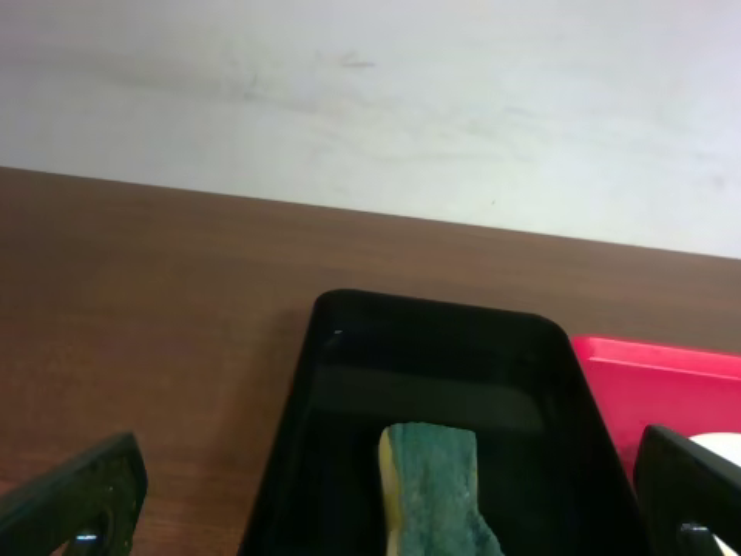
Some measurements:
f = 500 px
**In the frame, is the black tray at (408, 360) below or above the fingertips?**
above

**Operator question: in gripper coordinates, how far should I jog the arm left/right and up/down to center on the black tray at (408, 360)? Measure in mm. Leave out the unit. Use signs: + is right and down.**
[11, 151]

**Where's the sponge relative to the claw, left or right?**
right

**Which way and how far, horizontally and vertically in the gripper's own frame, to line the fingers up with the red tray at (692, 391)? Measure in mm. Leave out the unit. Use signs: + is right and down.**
[239, 184]

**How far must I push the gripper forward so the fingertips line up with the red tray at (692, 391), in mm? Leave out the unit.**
248

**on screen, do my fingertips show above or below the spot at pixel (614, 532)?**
above

